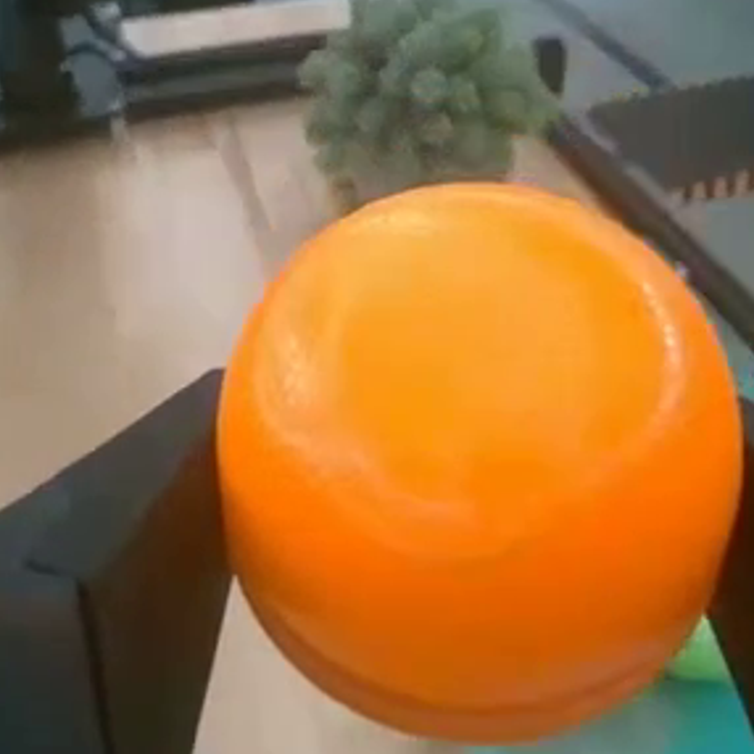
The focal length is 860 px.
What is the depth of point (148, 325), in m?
0.507
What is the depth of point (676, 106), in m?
2.599
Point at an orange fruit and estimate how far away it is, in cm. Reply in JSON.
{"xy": [478, 460], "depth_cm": 7.6}
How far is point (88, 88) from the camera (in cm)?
66.5
